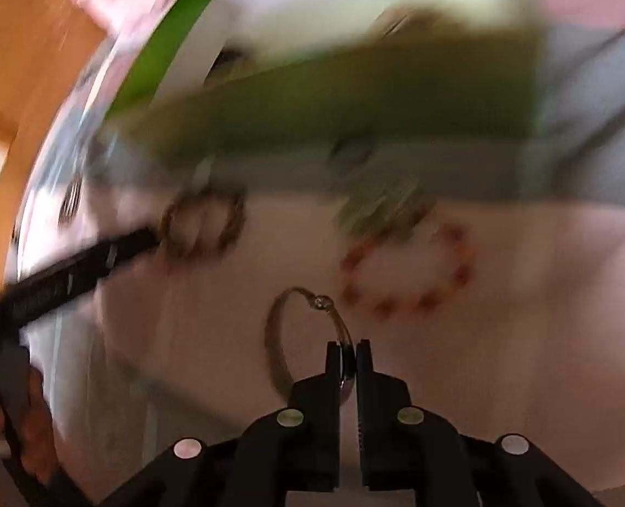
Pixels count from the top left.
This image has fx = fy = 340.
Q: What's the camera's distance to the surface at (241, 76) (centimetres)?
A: 14.3 centimetres
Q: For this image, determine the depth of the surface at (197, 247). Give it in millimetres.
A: 221 millimetres
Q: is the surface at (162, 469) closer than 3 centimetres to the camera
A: No
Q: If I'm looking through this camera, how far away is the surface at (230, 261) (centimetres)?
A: 20.4 centimetres
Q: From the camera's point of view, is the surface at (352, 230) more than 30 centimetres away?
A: No
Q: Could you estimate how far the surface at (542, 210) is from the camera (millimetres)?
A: 131 millimetres
